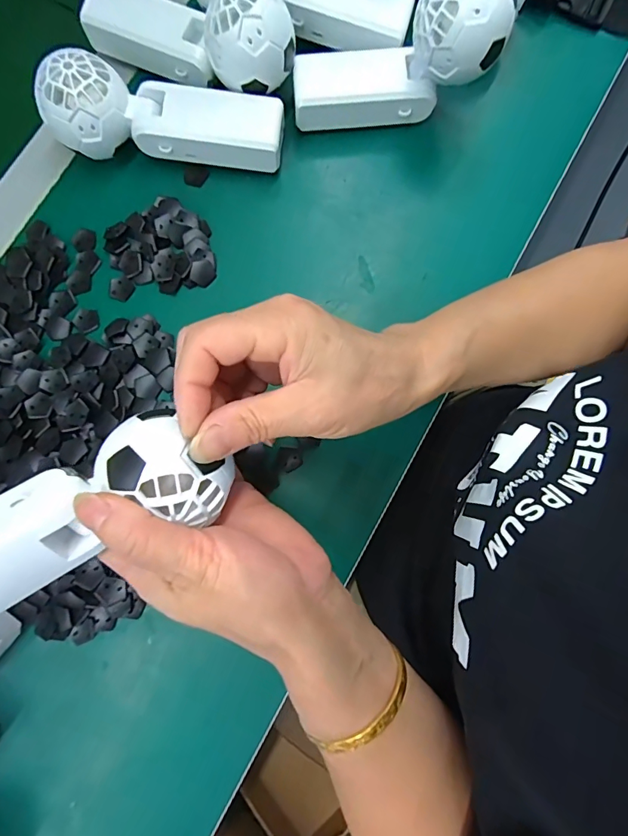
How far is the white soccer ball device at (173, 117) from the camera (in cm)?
30.7
